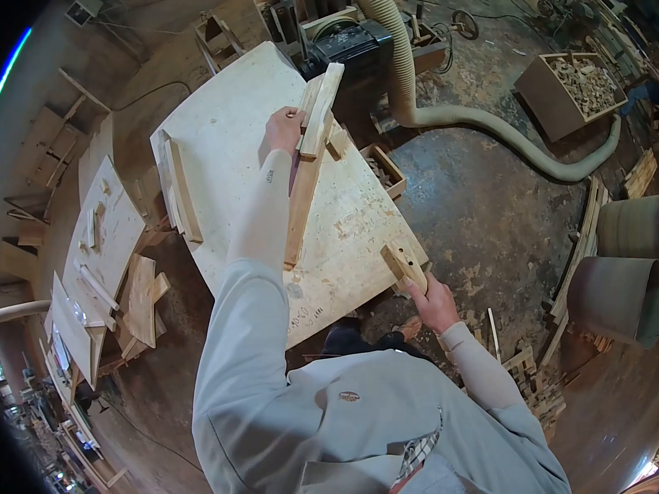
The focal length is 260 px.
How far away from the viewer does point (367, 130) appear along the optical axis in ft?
4.282

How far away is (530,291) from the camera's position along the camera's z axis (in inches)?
51.96

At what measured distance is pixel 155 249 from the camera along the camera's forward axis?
1.669 meters

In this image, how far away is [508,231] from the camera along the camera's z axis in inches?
54.27

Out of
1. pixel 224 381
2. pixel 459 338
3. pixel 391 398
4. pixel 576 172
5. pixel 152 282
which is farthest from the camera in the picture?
pixel 576 172

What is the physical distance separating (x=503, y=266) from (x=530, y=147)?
3.044ft

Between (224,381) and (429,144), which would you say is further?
(429,144)

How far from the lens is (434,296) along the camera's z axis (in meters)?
0.493

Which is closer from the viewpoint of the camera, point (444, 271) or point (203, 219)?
point (203, 219)

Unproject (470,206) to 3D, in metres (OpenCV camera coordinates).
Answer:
(0.882, -0.262, 1.406)

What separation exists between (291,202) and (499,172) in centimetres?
152.6

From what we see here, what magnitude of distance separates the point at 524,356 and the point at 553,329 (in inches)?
13.62

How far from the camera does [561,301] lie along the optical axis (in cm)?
115.8

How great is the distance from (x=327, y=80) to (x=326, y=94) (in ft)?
0.141

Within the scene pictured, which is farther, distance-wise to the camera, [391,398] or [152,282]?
[152,282]

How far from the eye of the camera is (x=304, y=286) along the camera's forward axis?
588 mm

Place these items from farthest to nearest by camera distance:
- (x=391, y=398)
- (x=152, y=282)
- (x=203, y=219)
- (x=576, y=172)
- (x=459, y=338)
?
1. (x=576, y=172)
2. (x=152, y=282)
3. (x=203, y=219)
4. (x=459, y=338)
5. (x=391, y=398)

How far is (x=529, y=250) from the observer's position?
1313 mm

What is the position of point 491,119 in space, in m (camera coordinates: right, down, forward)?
(1.130, -0.921, 1.366)

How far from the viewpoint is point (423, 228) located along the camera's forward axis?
1.450 metres

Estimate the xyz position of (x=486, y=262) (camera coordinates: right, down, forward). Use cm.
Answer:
(98.6, 9.9, 137.8)

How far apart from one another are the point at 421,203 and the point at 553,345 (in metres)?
1.427

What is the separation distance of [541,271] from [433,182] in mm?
1045
